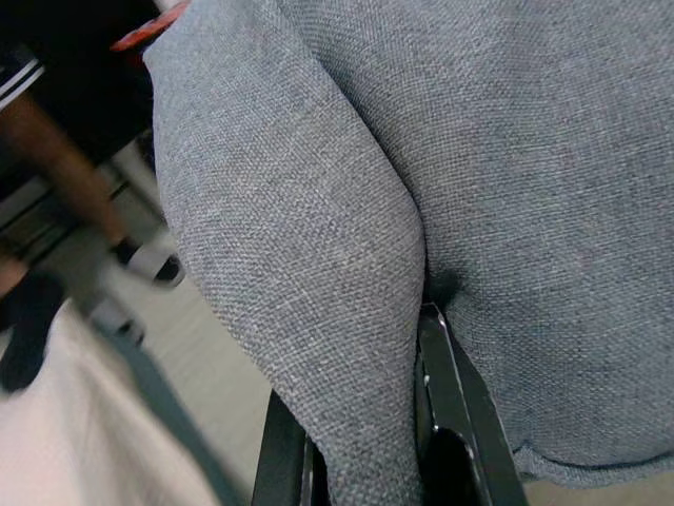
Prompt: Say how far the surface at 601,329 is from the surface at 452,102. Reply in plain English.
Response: It comes to 5.1 cm.

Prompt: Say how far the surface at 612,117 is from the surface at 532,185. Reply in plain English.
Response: It comes to 1.9 cm.

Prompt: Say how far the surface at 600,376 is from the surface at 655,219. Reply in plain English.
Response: It comes to 3.2 cm.

